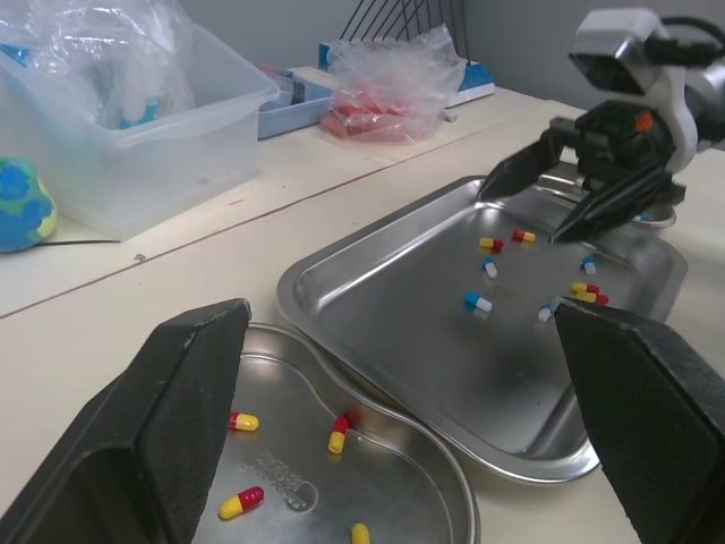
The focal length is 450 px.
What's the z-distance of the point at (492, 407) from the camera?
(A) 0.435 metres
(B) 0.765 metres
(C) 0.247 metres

C

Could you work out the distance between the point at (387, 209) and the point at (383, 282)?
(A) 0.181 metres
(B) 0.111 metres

B

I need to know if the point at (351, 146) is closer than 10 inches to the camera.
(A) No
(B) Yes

A

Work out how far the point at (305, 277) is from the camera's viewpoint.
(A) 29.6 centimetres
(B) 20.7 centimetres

A

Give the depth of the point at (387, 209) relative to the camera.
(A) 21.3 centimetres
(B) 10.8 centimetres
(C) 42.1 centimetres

C

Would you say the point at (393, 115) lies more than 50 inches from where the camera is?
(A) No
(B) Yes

A

